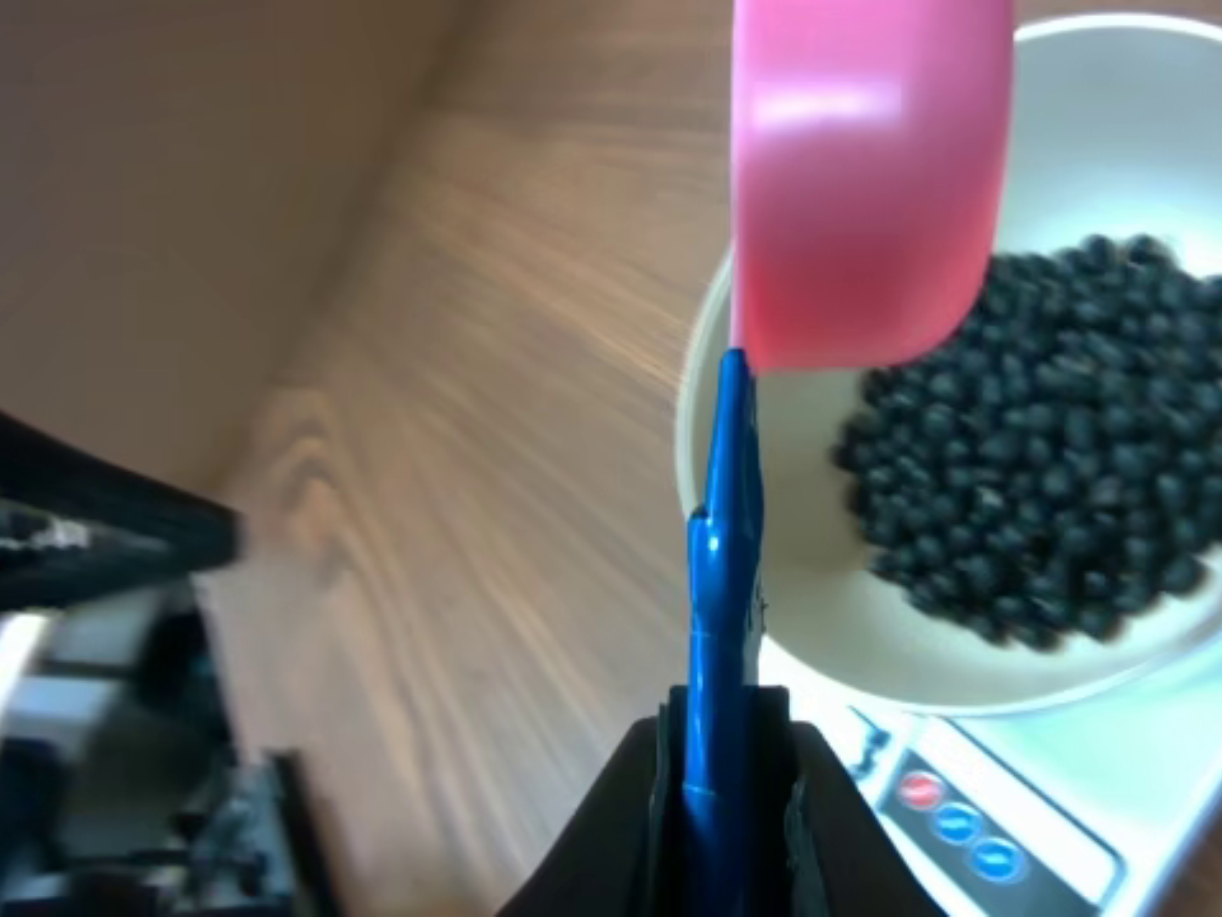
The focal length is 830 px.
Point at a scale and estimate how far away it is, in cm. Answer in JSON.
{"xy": [1047, 806], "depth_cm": 22.2}
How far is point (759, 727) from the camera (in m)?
0.082
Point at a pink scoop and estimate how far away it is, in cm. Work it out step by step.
Pixel: (871, 77)
Endpoints: (731, 185), (999, 185)
Size in the image = 999 - 731 = 268 px
Physical size ~ 3.6 cm
Distance = focal length * physical size / size in the image = 830 * 3.6 / 268 = 11.1 cm
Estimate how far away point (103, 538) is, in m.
0.187
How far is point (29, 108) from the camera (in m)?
0.643
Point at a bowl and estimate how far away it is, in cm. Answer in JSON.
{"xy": [1187, 141], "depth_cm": 19.4}
